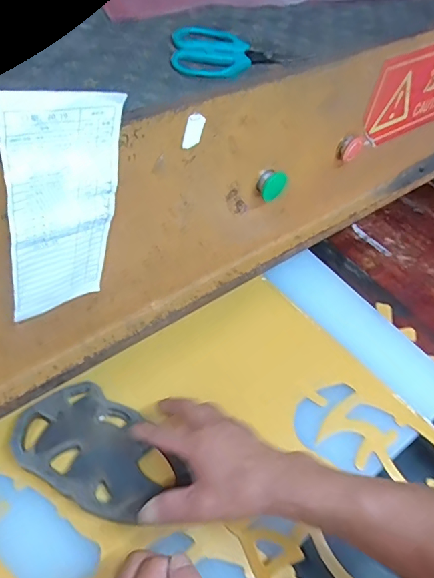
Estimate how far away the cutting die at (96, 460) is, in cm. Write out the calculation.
Edge pixels: (30, 406), (158, 493)
Real span across the line of sight ≈ 16.9 cm
Apparent span = √((158 - 30)² + (493 - 406)²) = 155 px
Focal length ≈ 460 px
Distance = focal length × real span / apparent span = 460 × 16.9 / 155 = 50.2 cm
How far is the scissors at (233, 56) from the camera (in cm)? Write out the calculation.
Edge pixels: (170, 58), (282, 61)
Real span across the line of sight ≈ 12.3 cm
Apparent span = √((282 - 170)² + (61 - 58)²) = 112 px
Distance = focal length × real span / apparent span = 460 × 12.3 / 112 = 50.5 cm
